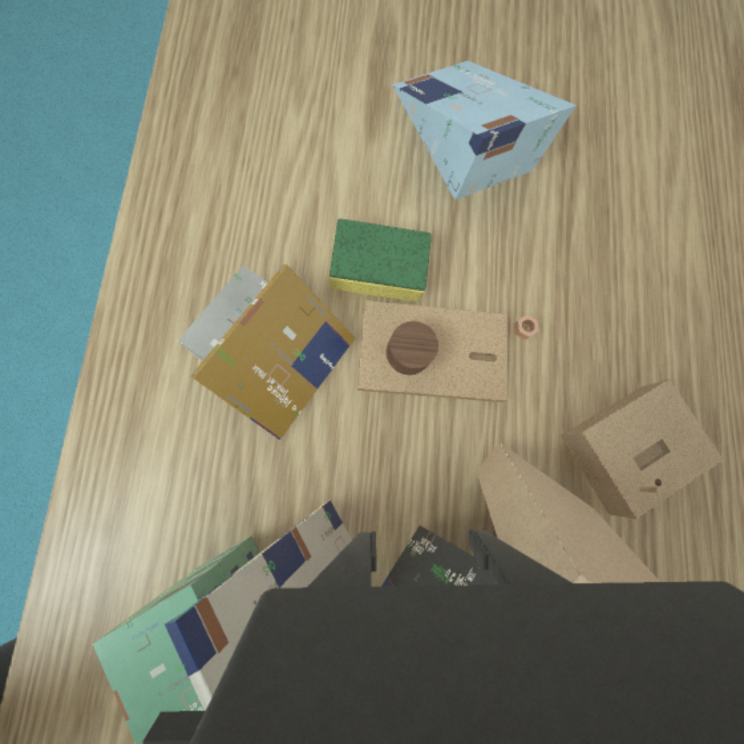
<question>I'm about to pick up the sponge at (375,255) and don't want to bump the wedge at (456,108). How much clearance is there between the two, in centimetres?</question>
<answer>6.7cm</answer>
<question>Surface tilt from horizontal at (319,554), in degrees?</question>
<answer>69°</answer>
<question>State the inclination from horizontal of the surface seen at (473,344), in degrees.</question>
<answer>1°</answer>
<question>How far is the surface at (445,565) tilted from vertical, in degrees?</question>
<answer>0°</answer>
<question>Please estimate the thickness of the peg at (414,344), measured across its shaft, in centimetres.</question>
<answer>4.2cm</answer>
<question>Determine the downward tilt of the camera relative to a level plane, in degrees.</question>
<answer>76°</answer>
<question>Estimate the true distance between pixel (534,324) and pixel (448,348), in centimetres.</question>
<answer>8.9cm</answer>
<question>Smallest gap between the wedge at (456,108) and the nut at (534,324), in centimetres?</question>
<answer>14.0cm</answer>
